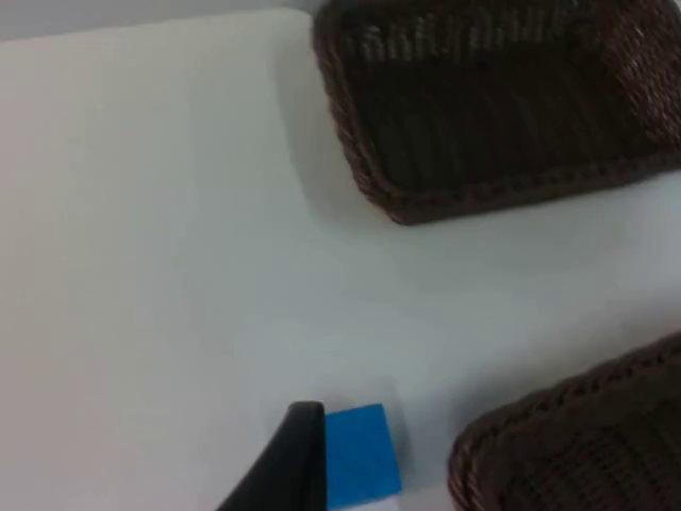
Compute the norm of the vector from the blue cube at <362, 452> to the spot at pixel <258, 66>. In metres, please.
Around 0.332 metres
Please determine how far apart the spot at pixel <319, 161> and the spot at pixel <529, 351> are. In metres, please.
Around 0.209 metres
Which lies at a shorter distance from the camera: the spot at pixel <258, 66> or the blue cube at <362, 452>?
The blue cube at <362, 452>
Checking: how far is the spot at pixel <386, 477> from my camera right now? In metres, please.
Around 0.355 metres
